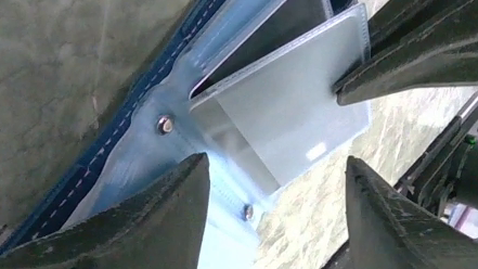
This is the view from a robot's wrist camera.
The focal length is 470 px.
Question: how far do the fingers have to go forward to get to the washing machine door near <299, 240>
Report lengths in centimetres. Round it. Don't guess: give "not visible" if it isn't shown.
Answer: not visible

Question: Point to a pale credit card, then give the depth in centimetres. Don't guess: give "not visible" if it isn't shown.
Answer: <298, 106>, 16 cm

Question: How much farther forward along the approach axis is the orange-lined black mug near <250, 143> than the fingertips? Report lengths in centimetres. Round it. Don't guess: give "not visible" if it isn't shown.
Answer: not visible

